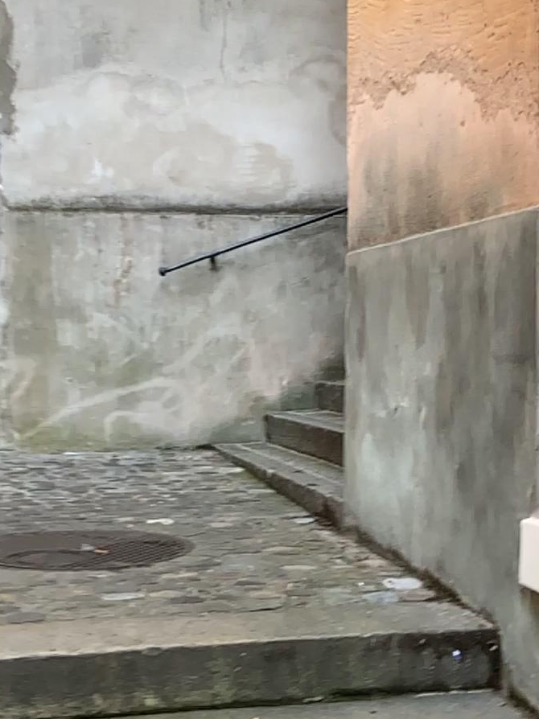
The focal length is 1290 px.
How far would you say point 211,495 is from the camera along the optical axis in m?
4.90

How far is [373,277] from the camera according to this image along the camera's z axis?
405 cm

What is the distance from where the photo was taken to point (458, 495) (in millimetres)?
3328

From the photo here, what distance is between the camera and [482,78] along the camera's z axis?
3.17 metres

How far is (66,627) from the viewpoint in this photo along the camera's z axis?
3.09 metres

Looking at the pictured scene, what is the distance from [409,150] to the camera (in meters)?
3.71

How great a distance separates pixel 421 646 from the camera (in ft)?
10.4

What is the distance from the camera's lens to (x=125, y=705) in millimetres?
2930
